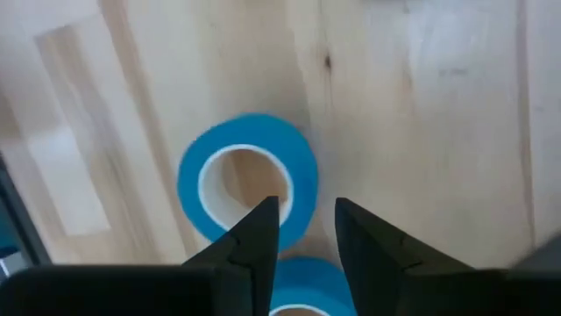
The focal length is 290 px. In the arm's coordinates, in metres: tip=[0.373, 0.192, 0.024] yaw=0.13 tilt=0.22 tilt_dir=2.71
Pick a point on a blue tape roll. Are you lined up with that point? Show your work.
Blue tape roll: at (310, 288)
Going straight down, the gripper lands at: (312, 199)
Offset right in the picture ≈ 0.001 m
Offset up in the picture ≈ -0.042 m
Picture right, in the arm's axes = (cos(yaw), sin(yaw)) = (cos(0.13), sin(0.13)) = (0.992, 0.130)
Picture up, in the arm's axes = (-sin(yaw), cos(yaw)) = (-0.130, 0.992)
Move = offset right · picture right + offset up · picture up = 0.001 · (0.992, 0.130) + (-0.042) · (-0.130, 0.992) = (0.006, -0.042) m
Target = tip + move = (0.373, 0.192) + (0.006, -0.042) = (0.379, 0.150) m
Distance to move = √(0.006² + (-0.042)²) = 0.042 m
Lined up (within 0.02 m)? 0.042 ≥ 0.02, so no
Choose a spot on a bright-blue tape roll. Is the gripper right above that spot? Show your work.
Bright-blue tape roll: at (259, 132)
Going straight down, the gripper lands at: (312, 199)
Offset right in the picture ≈ -0.023 m
Offset up in the picture ≈ 0.027 m
Picture right, in the arm's axes = (cos(yaw), sin(yaw)) = (cos(0.13), sin(0.13)) = (0.992, 0.130)
Picture up, in the arm's axes = (-sin(yaw), cos(yaw)) = (-0.130, 0.992)
Move = offset right · picture right + offset up · picture up = -0.023 · (0.992, 0.130) + 0.027 · (-0.130, 0.992) = (-0.026, 0.024) m
Target = tip + move = (0.373, 0.192) + (-0.026, 0.024) = (0.347, 0.216) m
Distance to move = √((-0.026)² + 0.024²) = 0.035 m
Lined up (within 0.02 m)? 0.035 ≥ 0.02, so no
